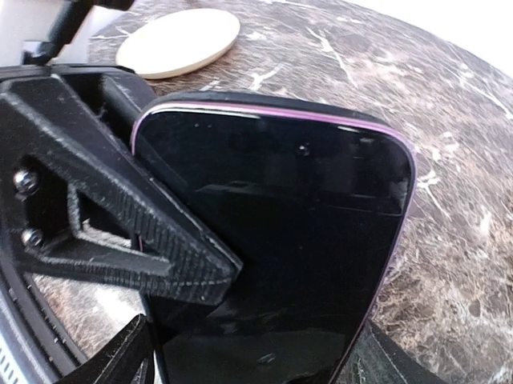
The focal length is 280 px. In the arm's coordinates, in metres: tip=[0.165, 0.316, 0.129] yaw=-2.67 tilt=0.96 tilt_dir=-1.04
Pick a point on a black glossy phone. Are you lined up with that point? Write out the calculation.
Black glossy phone: at (303, 184)
Where the gripper would land if lowered straight down: (250, 331)
Error right in the picture ≈ 0.017 m
Error up in the picture ≈ 0.031 m
Picture right, in the arm's axes = (cos(yaw), sin(yaw)) = (cos(-2.67), sin(-2.67)) = (-0.891, -0.454)
Picture up, in the arm's axes = (-sin(yaw), cos(yaw)) = (0.454, -0.891)
Move = error right * picture right + error up * picture up = 0.017 * (-0.891, -0.454) + 0.031 * (0.454, -0.891) = (-0.001, -0.035) m
New position = tip + move = (0.165, 0.316) + (-0.001, -0.035) = (0.164, 0.281) m
Distance to move = sqrt((-0.001)^2 + (-0.035)^2) = 0.035 m
Lined up (within 0.02 m)? 0.035 >= 0.02, so no
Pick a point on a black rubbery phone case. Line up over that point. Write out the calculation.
Black rubbery phone case: at (230, 98)
Where the gripper would land if lowered straight down: (250, 331)
Error right in the picture ≈ 0.002 m
Error up in the picture ≈ 0.046 m
Picture right, in the arm's axes = (cos(yaw), sin(yaw)) = (cos(-2.67), sin(-2.67)) = (-0.891, -0.454)
Picture up, in the arm's axes = (-sin(yaw), cos(yaw)) = (0.454, -0.891)
Move = error right * picture right + error up * picture up = 0.002 * (-0.891, -0.454) + 0.046 * (0.454, -0.891) = (0.019, -0.042) m
New position = tip + move = (0.165, 0.316) + (0.019, -0.042) = (0.184, 0.274) m
Distance to move = sqrt(0.019^2 + (-0.042)^2) = 0.046 m
Lined up before moving (within 0.02 m)? 0.046 >= 0.02, so no
